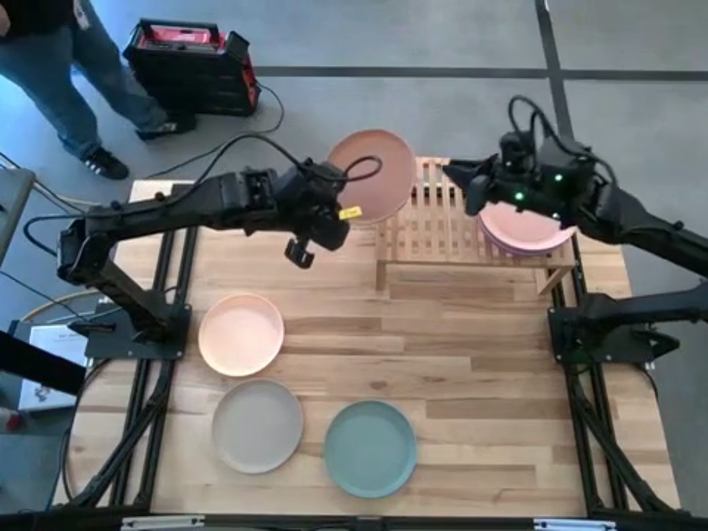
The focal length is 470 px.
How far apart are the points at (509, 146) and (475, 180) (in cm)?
6.9
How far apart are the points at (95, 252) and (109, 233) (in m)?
0.04
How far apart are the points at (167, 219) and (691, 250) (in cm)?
72.3
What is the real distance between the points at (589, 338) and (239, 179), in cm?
72.7
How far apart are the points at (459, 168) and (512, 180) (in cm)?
8.6
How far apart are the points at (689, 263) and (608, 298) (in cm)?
24.6
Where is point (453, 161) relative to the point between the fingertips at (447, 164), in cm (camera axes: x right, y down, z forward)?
1.1, -0.6, 0.5
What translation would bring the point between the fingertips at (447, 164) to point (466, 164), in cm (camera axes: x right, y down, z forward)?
3.1, 0.1, -0.4
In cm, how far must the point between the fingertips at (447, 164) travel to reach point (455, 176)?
3.5
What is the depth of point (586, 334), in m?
0.92
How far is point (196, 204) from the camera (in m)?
0.65
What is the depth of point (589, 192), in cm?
66.0
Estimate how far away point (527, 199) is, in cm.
70.8
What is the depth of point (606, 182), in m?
0.68
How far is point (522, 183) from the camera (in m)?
0.71
